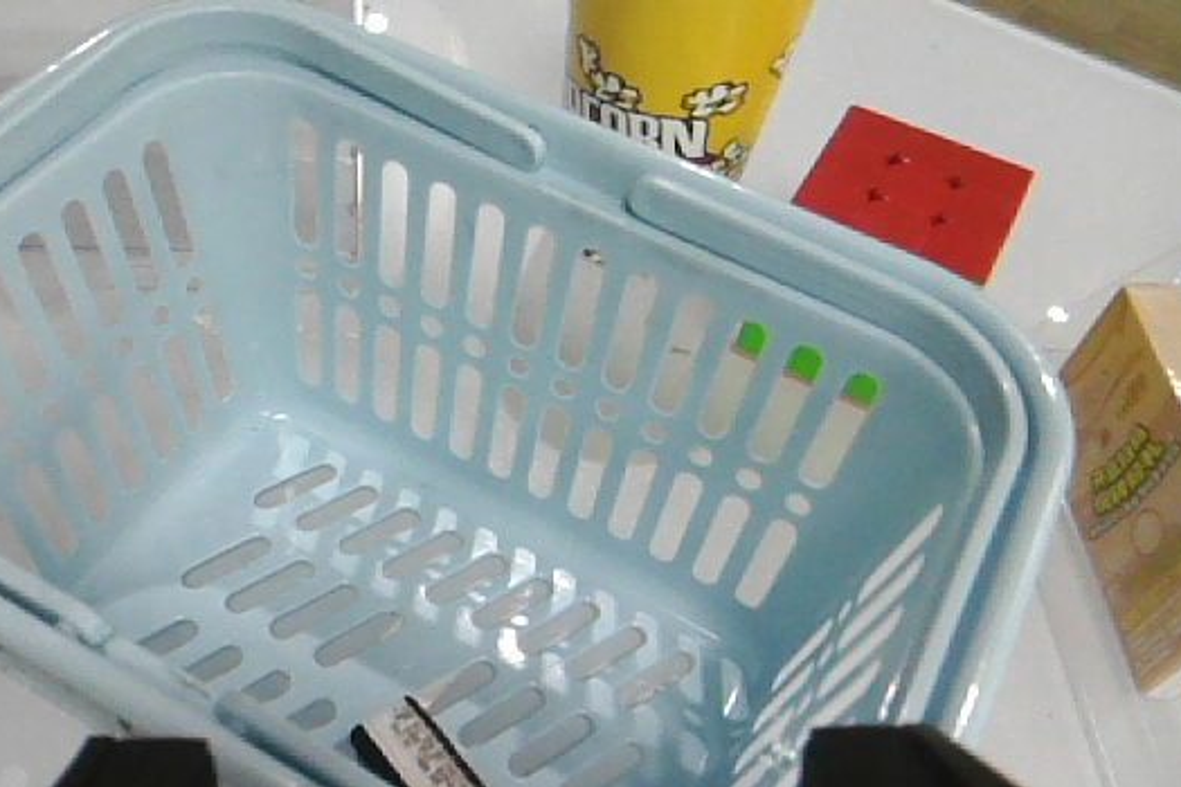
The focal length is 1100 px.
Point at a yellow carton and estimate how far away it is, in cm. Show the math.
Position in the image: (1139, 372)
Opposite edges: (1137, 286), (1137, 680)
Size in pixels = 680 - 286 = 394 px
Actual size: about 16.4 cm
Distance = focal length * actual size / size in pixels = 1100 * 16.4 / 394 = 45.8 cm
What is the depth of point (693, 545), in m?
0.432
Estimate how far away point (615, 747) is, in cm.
42.2
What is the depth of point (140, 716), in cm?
23.0
